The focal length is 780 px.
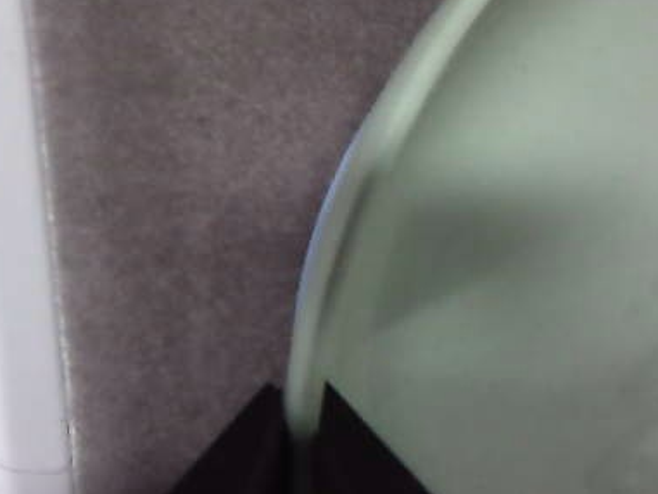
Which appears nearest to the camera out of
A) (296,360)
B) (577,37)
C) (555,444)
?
(296,360)

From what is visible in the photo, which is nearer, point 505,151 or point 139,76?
point 505,151

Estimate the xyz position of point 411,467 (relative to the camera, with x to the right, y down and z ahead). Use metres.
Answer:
(0.015, 0.039, 0.139)

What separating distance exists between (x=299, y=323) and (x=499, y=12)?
56 millimetres

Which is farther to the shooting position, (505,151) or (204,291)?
(204,291)

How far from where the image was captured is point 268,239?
190 millimetres

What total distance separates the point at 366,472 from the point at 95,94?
4.66 inches

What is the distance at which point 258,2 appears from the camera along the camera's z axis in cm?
18.1

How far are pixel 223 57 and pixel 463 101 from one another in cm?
7.8

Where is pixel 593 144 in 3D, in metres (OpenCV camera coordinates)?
(0.045, -0.018, 0.135)

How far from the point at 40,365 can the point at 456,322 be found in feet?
0.336

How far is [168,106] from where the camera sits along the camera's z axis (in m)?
0.180

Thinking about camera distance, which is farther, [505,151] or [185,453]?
[185,453]

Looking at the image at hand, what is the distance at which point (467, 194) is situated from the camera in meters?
0.127

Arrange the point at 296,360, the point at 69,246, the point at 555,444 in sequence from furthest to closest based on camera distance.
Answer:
1. the point at 69,246
2. the point at 555,444
3. the point at 296,360

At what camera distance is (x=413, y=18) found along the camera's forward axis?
191 millimetres

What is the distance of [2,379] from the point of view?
7.07 inches

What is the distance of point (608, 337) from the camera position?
0.510ft

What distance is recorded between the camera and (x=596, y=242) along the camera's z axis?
144mm

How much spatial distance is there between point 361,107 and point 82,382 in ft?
0.311

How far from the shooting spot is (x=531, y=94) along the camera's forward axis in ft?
0.415

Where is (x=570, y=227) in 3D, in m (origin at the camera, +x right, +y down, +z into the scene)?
(0.043, -0.004, 0.139)

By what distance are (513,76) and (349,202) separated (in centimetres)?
4.4
